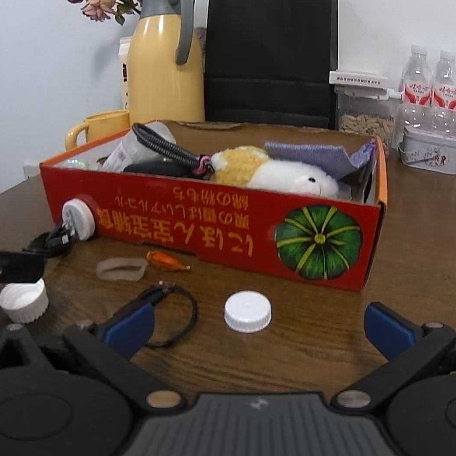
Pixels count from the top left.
Estimate the distance that separates the black paper bag located at [270, 34] and the box located at [292, 236].
Answer: Around 469 mm, point to point.
Need to know the nearer one: the small white cap located at [249, 309] or the yellow-white plush toy located at [243, 166].
Answer: Pretty sure it's the small white cap.
What's the range from the camera to the black paper bag located at [270, 34]?
Answer: Approximately 518 mm.
Estimate the small white cap located at [249, 309]'s real width, not how big it looks in the image.
Answer: 28 mm
